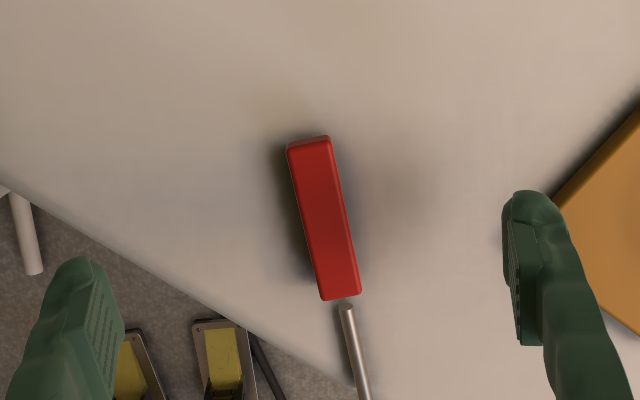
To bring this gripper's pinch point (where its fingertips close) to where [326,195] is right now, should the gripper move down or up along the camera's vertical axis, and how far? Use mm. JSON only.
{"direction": "up", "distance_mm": 23}

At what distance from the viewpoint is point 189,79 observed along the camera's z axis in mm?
183

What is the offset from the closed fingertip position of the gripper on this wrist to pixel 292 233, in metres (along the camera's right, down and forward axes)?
(-0.006, -0.009, 0.029)

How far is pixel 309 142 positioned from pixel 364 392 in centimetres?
10.9

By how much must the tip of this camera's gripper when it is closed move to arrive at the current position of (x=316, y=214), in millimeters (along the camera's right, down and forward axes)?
(3, -17, 12)

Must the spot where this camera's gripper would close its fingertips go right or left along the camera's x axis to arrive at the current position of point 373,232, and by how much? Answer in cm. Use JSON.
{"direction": "right", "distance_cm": 2.5}

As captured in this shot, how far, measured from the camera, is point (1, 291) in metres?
1.024

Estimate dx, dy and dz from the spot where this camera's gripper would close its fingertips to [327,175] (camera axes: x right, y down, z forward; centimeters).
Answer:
(0.7, -3.0, 0.7)

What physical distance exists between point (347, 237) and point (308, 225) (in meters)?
0.015

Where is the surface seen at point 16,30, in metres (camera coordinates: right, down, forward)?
(-0.100, -0.056, 0.176)

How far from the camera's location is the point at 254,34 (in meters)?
0.178

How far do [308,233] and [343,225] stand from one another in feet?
0.042

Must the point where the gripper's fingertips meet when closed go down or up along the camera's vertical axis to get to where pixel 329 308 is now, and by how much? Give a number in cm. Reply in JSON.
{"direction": "down", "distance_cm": 2.2}

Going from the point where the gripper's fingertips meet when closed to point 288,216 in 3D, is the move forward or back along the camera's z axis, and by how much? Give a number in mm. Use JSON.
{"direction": "forward", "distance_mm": 26}

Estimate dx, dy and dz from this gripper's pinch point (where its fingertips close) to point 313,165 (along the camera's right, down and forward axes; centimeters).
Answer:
(0.2, -3.3, 0.6)

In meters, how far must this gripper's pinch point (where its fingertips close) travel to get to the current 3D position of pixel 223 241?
0.044

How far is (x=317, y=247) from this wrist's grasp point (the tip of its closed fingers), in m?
0.017

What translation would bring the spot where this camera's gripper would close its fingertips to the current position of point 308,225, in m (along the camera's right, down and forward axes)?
(0.000, -0.013, 0.013)

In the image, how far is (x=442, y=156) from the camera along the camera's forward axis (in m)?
0.194

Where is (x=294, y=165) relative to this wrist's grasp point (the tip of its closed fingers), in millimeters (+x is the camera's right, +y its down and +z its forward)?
(-4, -33, 6)
